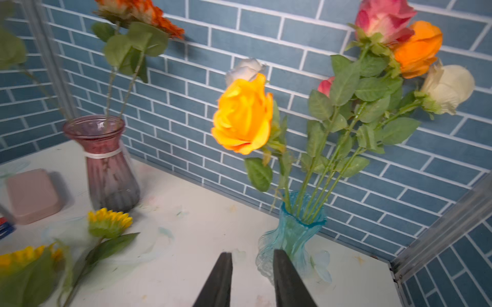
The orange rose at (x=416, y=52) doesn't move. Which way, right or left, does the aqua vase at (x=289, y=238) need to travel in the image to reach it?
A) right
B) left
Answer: A
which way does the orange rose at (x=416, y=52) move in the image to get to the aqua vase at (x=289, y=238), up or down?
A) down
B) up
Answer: A
